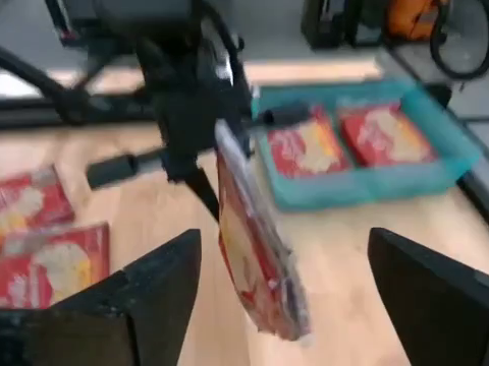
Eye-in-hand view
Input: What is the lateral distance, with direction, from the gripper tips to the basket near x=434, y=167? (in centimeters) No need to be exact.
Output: right: 20
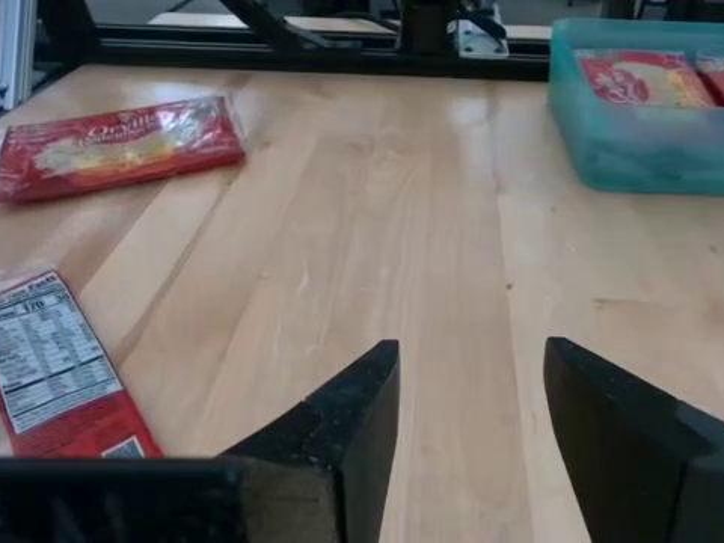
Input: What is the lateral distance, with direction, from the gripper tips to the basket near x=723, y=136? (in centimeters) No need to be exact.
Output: right: 17
